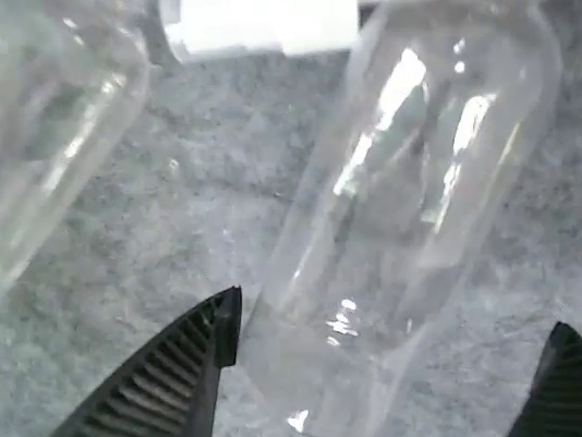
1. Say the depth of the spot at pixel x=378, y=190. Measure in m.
0.130 m, roughly.
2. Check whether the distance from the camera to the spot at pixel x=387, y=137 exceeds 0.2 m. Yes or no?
no
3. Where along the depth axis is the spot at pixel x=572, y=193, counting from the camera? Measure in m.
0.129 m, roughly.
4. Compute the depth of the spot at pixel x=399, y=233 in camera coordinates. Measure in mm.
I'd say 131 mm.
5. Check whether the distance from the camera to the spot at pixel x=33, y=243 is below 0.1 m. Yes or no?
no
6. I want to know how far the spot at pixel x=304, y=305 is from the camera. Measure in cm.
Roughly 14.0 cm from the viewpoint.
